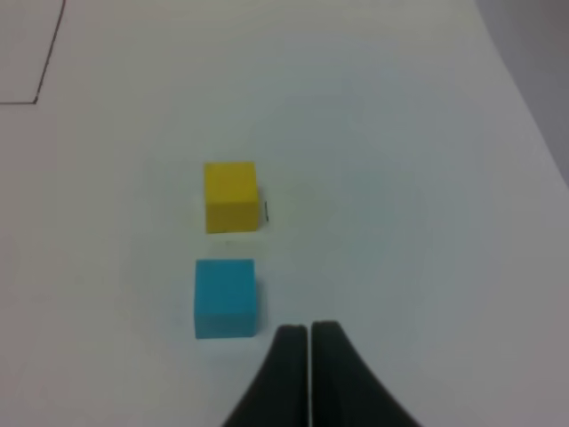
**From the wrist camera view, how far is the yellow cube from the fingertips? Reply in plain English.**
Distance from the fingertips to the yellow cube: 27.6 cm.

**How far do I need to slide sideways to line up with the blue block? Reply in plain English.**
The lateral shift required before the jaws line up with the blue block is 4.0 cm left.

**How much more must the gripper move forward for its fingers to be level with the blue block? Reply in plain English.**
Looking down the gripper's axis, the fingertips are behind the blue block by 20.0 cm.

